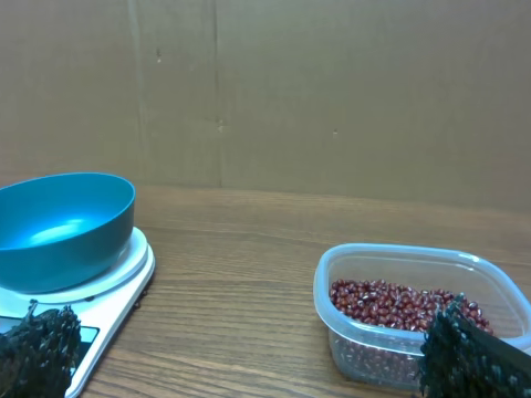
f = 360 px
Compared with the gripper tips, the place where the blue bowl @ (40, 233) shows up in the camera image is higher.
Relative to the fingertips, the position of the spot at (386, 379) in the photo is lower.
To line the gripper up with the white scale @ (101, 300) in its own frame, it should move 15.0 cm to the left and 16.3 cm down.
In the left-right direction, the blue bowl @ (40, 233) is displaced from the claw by 25.0 cm to the left.
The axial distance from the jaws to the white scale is 20.1 cm.
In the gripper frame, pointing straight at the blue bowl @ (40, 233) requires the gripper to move down.
